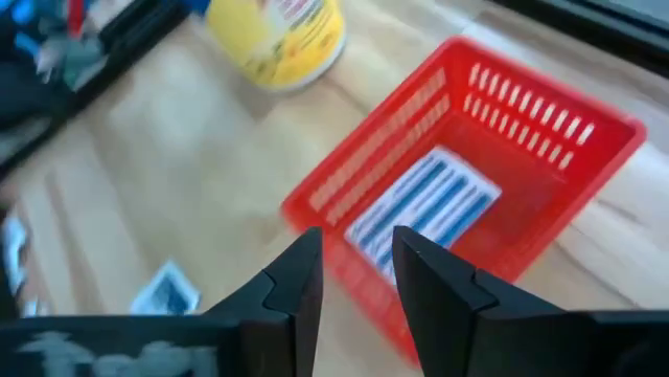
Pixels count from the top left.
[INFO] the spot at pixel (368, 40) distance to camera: 30 cm
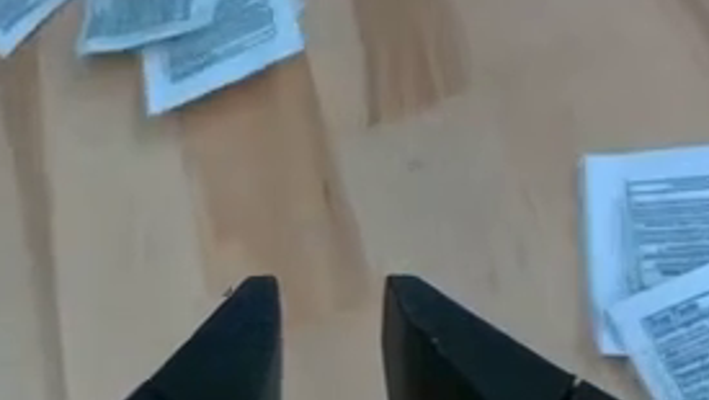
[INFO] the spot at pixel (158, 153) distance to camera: 24 cm
